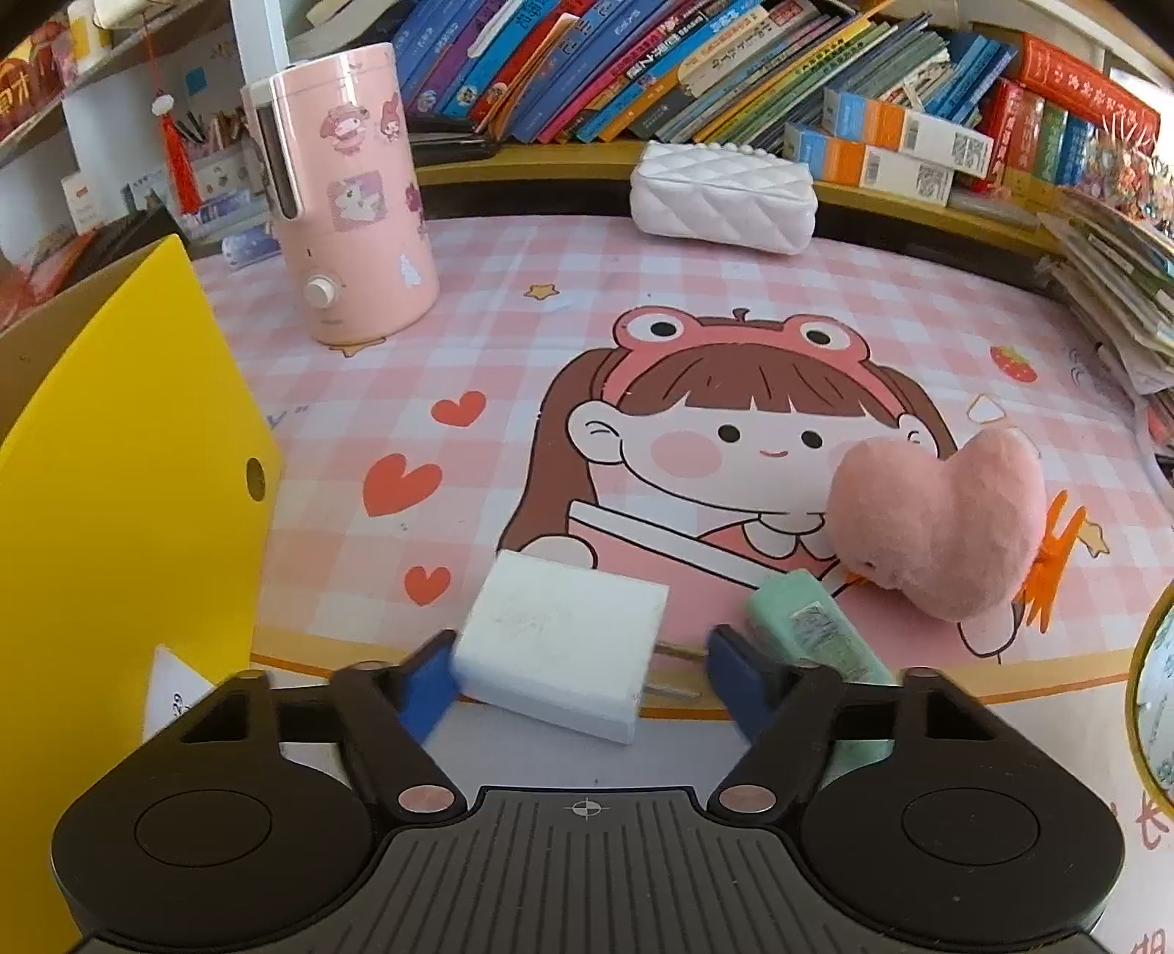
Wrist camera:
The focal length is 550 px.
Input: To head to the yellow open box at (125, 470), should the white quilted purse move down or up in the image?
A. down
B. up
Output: A
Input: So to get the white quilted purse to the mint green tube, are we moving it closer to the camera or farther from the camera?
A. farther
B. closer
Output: B
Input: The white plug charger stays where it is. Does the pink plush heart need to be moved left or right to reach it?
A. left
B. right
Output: A
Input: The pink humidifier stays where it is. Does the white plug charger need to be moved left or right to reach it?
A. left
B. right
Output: A
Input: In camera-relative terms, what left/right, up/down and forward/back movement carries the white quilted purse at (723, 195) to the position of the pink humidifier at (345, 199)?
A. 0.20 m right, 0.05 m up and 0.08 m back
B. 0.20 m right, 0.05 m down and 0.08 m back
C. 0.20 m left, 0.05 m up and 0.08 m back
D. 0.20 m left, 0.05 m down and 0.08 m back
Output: D
